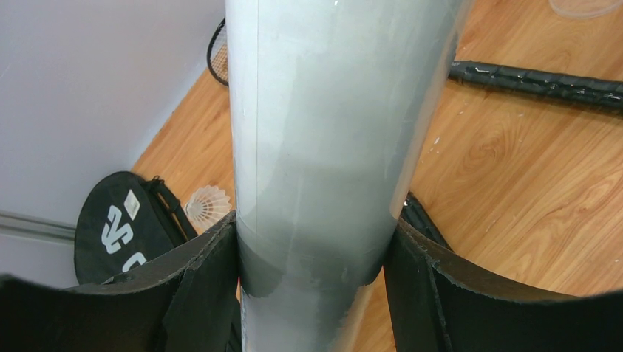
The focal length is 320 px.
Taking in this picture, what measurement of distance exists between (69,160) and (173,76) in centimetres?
25.9

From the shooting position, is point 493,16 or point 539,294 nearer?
point 539,294

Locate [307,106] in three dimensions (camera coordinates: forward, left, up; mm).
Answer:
(68, 1, 15)

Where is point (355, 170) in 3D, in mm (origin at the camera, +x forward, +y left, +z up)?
(77, -11, 1)

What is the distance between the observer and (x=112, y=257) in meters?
0.579

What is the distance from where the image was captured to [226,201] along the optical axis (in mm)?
472

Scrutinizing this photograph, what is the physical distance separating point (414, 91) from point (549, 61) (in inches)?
12.73

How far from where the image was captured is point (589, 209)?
0.246 metres

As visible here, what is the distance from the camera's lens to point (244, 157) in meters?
0.085

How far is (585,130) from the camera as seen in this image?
0.265 m

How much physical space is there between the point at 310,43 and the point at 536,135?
0.995 ft

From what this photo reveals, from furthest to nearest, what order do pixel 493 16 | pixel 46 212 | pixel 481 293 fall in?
pixel 46 212 > pixel 493 16 > pixel 481 293

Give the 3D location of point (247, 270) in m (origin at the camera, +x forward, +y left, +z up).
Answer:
(0.113, 0.022, -0.033)

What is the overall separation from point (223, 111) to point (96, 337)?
54.4cm

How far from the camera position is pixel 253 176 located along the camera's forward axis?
0.280 feet

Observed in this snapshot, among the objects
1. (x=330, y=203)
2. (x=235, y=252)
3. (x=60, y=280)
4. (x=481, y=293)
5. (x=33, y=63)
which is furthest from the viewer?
(x=60, y=280)

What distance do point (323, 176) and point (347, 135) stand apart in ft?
0.041

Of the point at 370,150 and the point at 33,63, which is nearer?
the point at 370,150

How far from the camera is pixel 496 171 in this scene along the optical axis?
292 millimetres

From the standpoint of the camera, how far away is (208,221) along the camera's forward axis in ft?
1.570

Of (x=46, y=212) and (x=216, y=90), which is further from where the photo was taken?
(x=46, y=212)

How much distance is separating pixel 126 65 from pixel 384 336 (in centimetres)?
61.7

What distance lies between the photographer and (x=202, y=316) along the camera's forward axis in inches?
3.47
